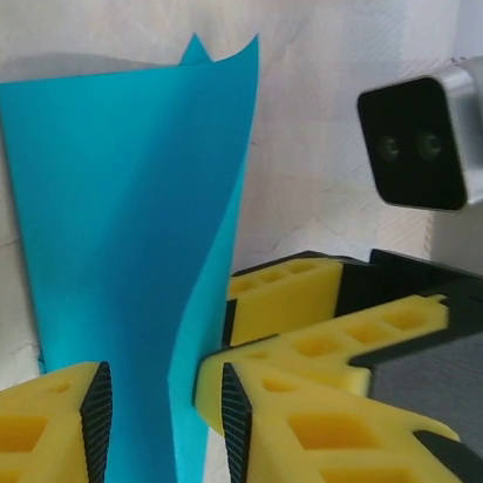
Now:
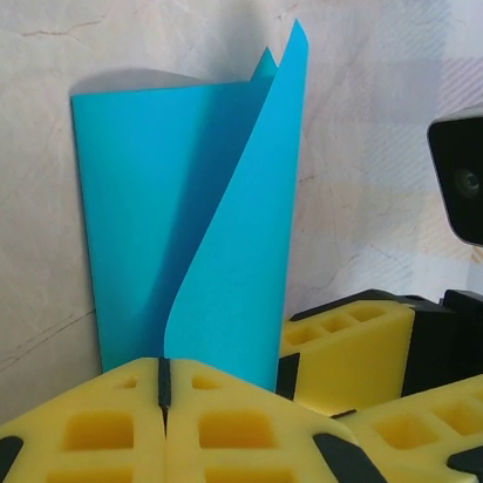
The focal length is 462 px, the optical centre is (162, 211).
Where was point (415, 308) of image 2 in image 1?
[342, 262]
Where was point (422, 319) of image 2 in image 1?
[349, 270]
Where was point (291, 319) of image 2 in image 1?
[233, 275]
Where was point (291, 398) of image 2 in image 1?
[227, 341]
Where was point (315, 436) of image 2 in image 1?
on the gripper
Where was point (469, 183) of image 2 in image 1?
[390, 148]
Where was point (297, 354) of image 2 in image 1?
[235, 300]
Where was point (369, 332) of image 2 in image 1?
[300, 281]
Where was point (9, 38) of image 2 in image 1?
out of view
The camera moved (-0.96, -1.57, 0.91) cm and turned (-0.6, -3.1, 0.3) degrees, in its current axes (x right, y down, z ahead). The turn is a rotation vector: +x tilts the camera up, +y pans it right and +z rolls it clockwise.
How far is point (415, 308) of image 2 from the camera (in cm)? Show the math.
Same point in image 1: (342, 262)
Lens distortion: small
Without the rotation = (342, 262) rotated by (0.6, 3.1, -0.3) degrees = (371, 257)
Parallax in y = 257 − 308 = -51 px
Pixels from centre = 257 − 211 = 46 px
Depth = (focal length × move down − pixels from centre × move ahead) ÷ parallax = (462 × (-1.57) − 46 × 0.91) ÷ (-51) = (-725.34 − 41.86) ÷ (-51) = -767.2 ÷ (-51) = 15.0 cm
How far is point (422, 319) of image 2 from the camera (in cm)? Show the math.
Same point in image 1: (349, 270)
Lens distortion: small
Without the rotation = (349, 270) rotated by (0.6, 3.1, -0.3) degrees = (379, 265)
Parallax in y = 265 − 319 = -54 px
Pixels from centre = 265 − 211 = 54 px
Depth = (focal length × move down − pixels from centre × move ahead) ÷ parallax = (462 × (-1.57) − 54 × 0.91) ÷ (-54) = (-725.34 − 49.14) ÷ (-54) = -774.48 ÷ (-54) = 14.3 cm
